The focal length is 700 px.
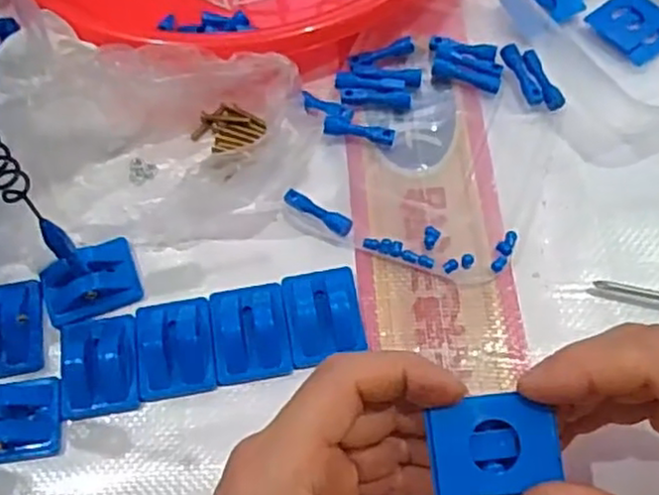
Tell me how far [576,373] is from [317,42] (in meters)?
0.250

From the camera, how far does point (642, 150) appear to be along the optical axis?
14.29 inches

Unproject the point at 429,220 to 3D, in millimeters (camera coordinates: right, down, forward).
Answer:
(49, -13, 347)

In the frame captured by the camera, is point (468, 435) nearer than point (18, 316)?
Yes

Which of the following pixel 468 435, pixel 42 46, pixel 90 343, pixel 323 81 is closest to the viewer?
pixel 468 435

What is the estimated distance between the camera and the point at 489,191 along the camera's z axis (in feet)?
1.161

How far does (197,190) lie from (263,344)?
85 mm

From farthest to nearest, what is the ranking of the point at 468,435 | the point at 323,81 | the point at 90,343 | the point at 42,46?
the point at 323,81
the point at 42,46
the point at 90,343
the point at 468,435

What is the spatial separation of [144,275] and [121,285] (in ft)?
0.041

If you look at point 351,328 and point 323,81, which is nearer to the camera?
point 351,328

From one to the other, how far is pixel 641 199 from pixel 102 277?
0.873 feet

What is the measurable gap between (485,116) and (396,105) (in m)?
0.047

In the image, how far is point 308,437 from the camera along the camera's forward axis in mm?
218

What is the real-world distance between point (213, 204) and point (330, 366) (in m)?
0.143

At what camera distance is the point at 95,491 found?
0.963ft

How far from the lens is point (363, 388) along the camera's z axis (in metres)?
0.226

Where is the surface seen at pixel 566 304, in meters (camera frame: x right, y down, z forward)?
(0.110, 0.026, 0.328)

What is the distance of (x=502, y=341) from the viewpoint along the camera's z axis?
0.318 metres

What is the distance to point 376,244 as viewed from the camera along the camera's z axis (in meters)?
0.333

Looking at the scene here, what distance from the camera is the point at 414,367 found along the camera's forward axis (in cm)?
23.1

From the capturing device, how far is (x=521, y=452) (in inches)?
9.31

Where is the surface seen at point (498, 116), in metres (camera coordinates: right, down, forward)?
(0.090, -0.069, 0.373)
